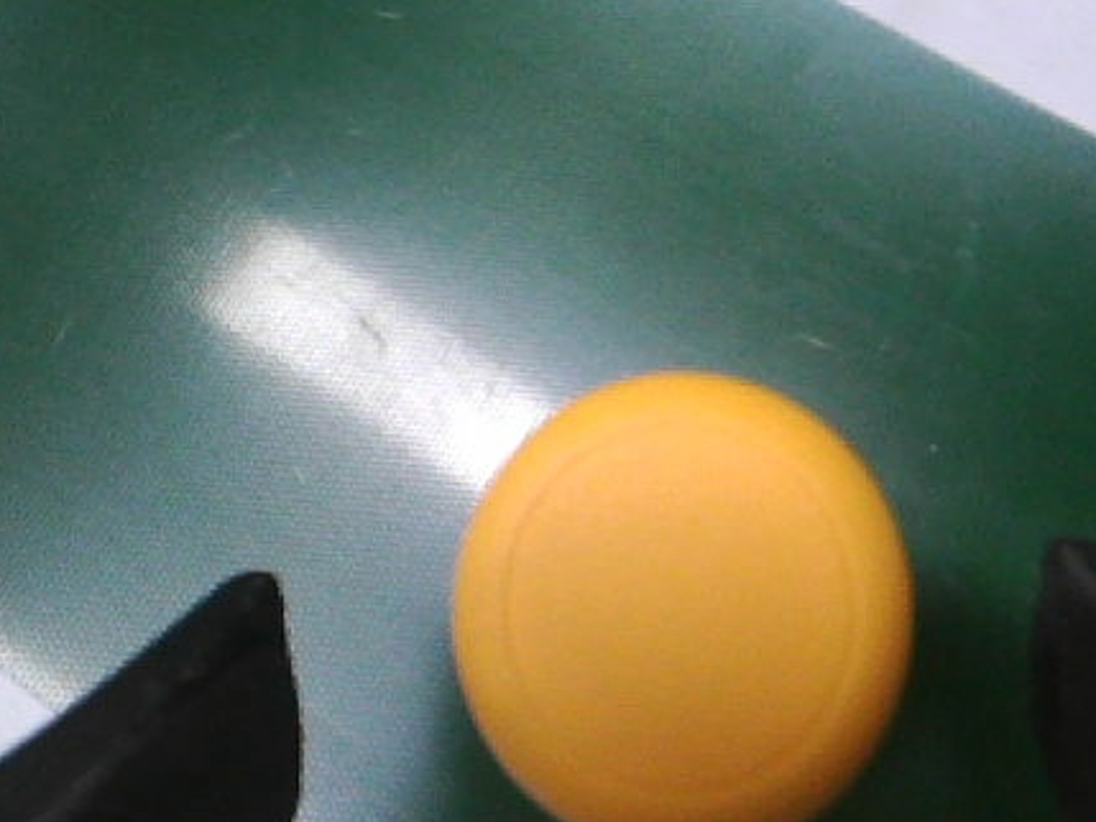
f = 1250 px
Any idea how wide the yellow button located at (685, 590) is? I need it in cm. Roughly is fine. 4
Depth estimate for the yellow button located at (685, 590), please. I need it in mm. 112
